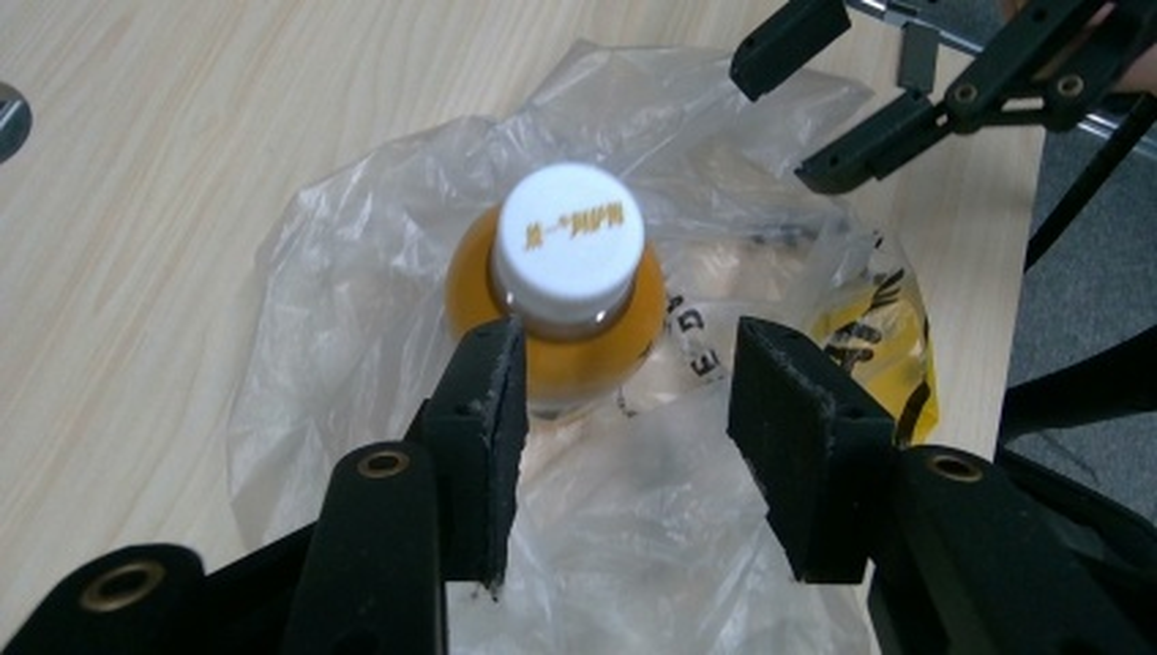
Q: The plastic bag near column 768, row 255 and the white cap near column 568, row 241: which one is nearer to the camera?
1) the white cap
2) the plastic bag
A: 1
